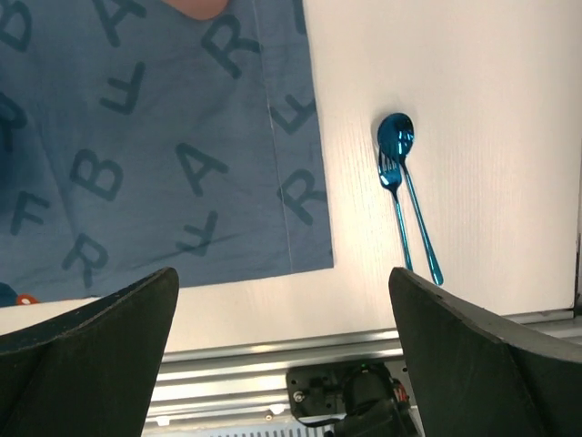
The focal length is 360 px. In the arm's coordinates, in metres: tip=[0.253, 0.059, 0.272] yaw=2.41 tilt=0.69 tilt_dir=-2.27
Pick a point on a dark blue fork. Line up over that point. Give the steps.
Dark blue fork: pixel (388, 167)
Going straight down, the gripper lands at: (290, 196)
Offset right in the picture ≈ 0.108 m
Offset up in the picture ≈ 0.034 m
Picture right, in the arm's axes = (cos(yaw), sin(yaw)) = (cos(2.41), sin(2.41)) = (-0.744, 0.668)
Picture up, in the arm's axes = (-sin(yaw), cos(yaw)) = (-0.668, -0.744)
Move = offset right × picture right + offset up × picture up = 0.108 × (-0.744, 0.668) + 0.034 × (-0.668, -0.744) = (-0.103, 0.047) m
Goal = tip + move = (0.253, 0.059) + (-0.103, 0.047) = (0.150, 0.106) m
Distance to move = √((-0.103)² + 0.047²) = 0.113 m
Already lined up (within 0.02 m)? 0.113 ≥ 0.02, so no
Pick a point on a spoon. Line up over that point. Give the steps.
Spoon: pixel (396, 129)
Going straight down, the gripper lands at: (290, 196)
Offset right in the picture ≈ 0.109 m
Offset up in the picture ≈ 0.073 m
Picture right, in the arm's axes = (cos(yaw), sin(yaw)) = (cos(2.41), sin(2.41)) = (-0.744, 0.668)
Picture up, in the arm's axes = (-sin(yaw), cos(yaw)) = (-0.668, -0.744)
Move = offset right × picture right + offset up × picture up = 0.109 × (-0.744, 0.668) + 0.073 × (-0.668, -0.744) = (-0.130, 0.019) m
Goal = tip + move = (0.253, 0.059) + (-0.130, 0.019) = (0.123, 0.078) m
Distance to move = √((-0.130)² + 0.019²) = 0.131 m
Already lined up (within 0.02 m)? 0.131 ≥ 0.02, so no
